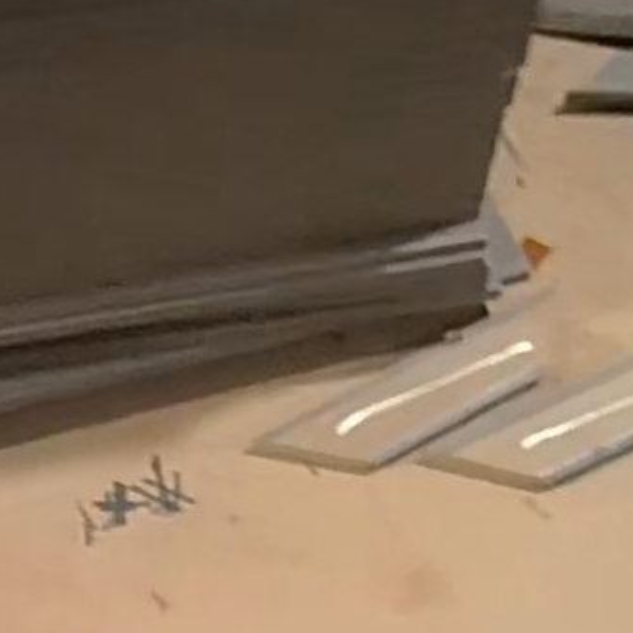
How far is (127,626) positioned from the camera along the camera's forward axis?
500 mm

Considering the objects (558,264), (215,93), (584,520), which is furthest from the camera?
(558,264)

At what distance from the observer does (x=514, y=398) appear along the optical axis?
0.580m

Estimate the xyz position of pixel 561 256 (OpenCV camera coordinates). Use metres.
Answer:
(0.136, -0.032, 0.653)

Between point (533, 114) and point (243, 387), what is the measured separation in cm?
26.2

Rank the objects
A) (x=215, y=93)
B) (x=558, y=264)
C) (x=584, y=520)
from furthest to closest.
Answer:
(x=558, y=264) → (x=584, y=520) → (x=215, y=93)

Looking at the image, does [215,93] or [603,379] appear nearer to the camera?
[215,93]

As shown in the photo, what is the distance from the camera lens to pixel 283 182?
1.711 ft

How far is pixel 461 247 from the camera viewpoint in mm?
545

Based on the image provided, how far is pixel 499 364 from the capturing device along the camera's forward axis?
1.949ft

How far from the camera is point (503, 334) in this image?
61.1 cm

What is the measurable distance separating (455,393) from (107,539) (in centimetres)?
18.9

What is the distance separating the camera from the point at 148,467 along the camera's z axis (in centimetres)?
55.8

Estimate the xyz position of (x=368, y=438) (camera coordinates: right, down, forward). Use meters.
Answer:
(0.026, 0.060, 0.565)

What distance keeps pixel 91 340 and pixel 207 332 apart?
5.8 centimetres

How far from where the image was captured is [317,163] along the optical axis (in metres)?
0.516

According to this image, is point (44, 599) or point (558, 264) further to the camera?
point (558, 264)

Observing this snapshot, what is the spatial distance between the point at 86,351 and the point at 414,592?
20.0cm

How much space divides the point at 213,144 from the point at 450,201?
0.111 metres

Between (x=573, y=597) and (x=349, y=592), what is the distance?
10.1 centimetres

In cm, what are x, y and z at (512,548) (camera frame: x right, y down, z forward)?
(9.1, 10.8, 53.0)

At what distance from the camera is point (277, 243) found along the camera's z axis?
0.541 meters

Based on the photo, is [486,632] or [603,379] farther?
[603,379]
